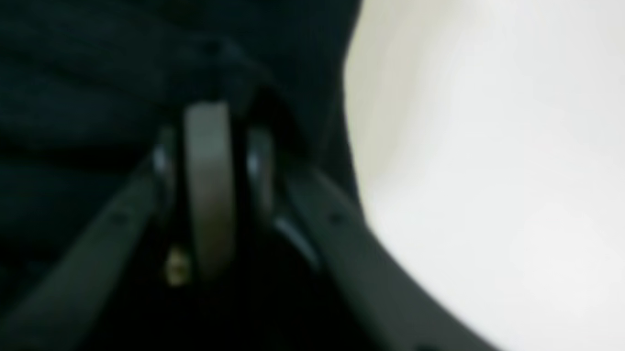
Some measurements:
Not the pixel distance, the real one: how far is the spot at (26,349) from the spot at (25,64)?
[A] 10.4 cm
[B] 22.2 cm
A
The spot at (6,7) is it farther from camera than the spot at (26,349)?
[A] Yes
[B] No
A
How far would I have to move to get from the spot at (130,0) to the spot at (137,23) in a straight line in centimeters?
0.7 cm.
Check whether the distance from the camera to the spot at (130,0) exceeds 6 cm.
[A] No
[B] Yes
B
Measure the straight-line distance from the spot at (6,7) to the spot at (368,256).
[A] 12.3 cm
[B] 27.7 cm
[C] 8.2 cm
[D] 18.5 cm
A
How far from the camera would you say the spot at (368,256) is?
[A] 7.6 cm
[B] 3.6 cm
A
